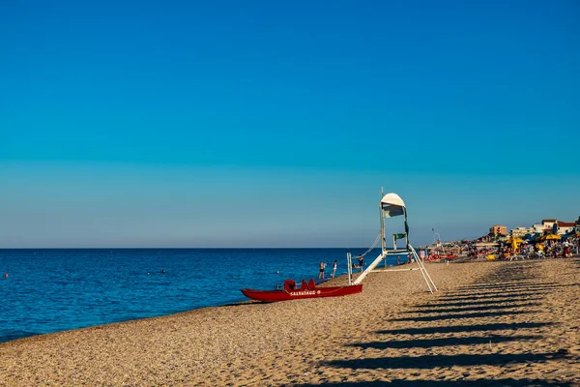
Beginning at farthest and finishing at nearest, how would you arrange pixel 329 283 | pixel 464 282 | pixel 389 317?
1. pixel 329 283
2. pixel 464 282
3. pixel 389 317

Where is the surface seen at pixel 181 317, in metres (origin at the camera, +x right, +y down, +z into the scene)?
(-5.16, 5.89, 24.80)

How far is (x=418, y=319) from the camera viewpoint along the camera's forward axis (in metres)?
16.4

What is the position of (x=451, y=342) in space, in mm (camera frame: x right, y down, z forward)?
(3760, 3446, 12148)

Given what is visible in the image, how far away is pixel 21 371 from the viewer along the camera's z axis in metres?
14.0

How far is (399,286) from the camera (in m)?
31.8

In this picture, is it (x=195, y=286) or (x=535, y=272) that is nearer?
(x=535, y=272)

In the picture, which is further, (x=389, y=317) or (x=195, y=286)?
(x=195, y=286)

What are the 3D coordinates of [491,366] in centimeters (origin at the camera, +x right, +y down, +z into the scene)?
(367, 314, 953)

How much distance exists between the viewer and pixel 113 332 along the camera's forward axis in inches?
815

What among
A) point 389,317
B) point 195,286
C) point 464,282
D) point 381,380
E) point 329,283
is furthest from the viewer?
point 195,286

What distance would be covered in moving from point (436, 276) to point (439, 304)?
21677 millimetres

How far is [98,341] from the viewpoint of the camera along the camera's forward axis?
18.4 meters

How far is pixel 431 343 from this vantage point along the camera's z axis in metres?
12.2

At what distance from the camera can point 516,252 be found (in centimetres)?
6406

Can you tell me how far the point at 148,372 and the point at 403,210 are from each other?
52.6 feet

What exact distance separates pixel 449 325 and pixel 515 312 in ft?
8.06

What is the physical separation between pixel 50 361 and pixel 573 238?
74.7 m

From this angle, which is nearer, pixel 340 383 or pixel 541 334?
pixel 340 383

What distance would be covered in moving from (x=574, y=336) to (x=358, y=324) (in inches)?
286

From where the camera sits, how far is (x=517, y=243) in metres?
71.9

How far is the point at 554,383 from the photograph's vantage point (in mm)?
8000

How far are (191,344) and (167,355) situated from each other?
1.39 meters
